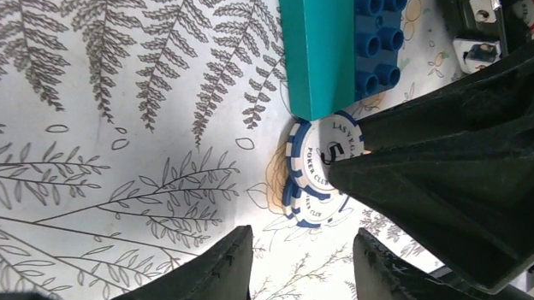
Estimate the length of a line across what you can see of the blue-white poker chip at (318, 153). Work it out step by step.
Physical size: about 3.9 cm
Edges: (299, 186), (344, 112)
Size in pixels = sqrt((344 - 299)^2 + (186 - 112)^2) = 87 px
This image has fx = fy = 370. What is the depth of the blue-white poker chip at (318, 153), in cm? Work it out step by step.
Depth = focal length * physical size / size in pixels = 370 * 3.9 / 87 = 16.6 cm
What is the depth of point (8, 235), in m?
0.102
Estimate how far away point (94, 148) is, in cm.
10.8
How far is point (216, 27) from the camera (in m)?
0.118
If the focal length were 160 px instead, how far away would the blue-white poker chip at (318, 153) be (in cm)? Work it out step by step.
Depth = focal length * physical size / size in pixels = 160 * 3.9 / 87 = 7.2 cm
